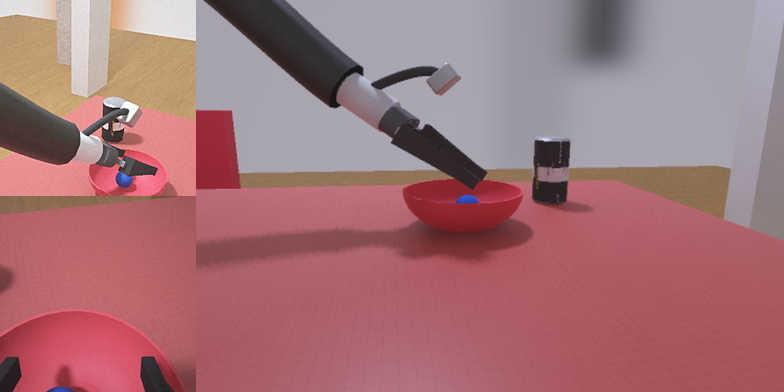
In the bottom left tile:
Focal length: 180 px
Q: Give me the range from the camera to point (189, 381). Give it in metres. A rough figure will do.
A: 0.19 metres
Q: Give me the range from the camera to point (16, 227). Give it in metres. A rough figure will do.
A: 0.38 metres
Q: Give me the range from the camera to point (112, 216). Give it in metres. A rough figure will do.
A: 0.43 metres
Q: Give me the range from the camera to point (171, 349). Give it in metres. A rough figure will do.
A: 0.21 metres
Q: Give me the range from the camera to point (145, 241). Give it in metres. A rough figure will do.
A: 0.37 metres
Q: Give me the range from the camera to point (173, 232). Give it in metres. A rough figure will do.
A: 0.40 metres
